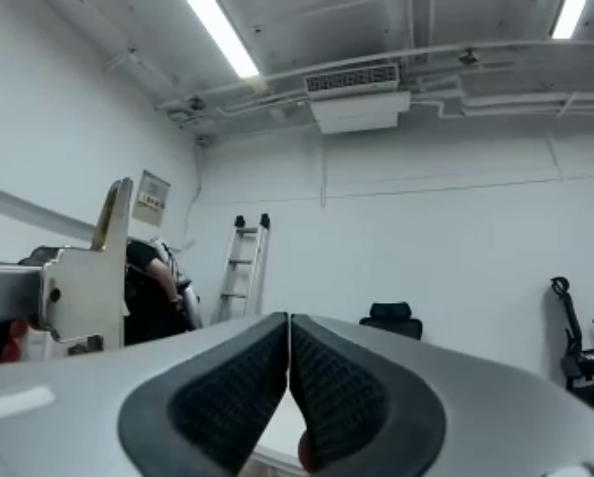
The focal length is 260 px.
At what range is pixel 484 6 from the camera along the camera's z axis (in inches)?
222.58

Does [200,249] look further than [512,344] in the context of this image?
Yes

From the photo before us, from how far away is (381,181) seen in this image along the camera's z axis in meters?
9.60

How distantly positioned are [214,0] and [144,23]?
159.79 inches

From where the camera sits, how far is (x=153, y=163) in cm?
962.8

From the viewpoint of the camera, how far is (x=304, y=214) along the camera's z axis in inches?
405.47

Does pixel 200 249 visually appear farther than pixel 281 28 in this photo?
Yes

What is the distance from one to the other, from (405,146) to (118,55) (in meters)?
11.11

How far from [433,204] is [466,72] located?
477.6cm

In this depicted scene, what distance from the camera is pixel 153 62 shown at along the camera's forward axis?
7.36 m

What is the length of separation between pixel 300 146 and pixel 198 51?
5637mm

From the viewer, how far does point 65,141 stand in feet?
20.05

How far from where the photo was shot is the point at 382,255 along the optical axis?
900.6 cm

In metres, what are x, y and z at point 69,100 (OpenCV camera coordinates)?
(-7.163, -3.986, 5.932)

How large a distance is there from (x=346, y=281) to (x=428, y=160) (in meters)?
5.42

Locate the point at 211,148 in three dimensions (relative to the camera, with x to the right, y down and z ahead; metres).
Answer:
(-4.416, -4.531, 12.604)

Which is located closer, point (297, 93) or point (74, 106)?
point (74, 106)

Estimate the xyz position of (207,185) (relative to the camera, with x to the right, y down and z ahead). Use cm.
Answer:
(-429.4, -248.4, 1211.8)

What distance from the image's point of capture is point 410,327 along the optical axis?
693.8 cm

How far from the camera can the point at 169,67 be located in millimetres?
8015

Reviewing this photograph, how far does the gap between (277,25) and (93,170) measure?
25.760 feet
